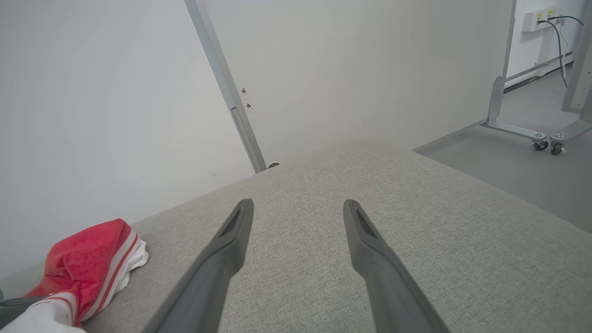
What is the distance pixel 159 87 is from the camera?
48.0 centimetres

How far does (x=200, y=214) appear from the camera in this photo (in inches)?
13.43

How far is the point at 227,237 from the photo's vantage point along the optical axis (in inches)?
3.29

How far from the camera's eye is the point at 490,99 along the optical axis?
0.875m

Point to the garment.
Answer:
(87, 263)

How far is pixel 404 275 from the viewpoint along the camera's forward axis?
0.068 m

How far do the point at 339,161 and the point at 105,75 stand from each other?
48.6 centimetres

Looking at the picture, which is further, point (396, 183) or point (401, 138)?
point (401, 138)

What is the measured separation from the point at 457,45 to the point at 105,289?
1016mm

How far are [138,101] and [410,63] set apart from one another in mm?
741

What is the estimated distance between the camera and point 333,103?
0.663 metres

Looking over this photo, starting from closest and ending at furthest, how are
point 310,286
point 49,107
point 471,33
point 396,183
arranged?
1. point 310,286
2. point 396,183
3. point 49,107
4. point 471,33

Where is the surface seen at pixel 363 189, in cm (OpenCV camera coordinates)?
(9.0, 2.9, 29.8)

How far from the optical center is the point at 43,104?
1.396 ft

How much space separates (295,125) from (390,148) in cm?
32.6

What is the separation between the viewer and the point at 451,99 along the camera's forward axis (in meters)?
0.808

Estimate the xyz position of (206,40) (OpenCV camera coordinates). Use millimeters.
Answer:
(-186, -269, 480)

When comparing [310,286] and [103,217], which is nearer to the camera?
[310,286]
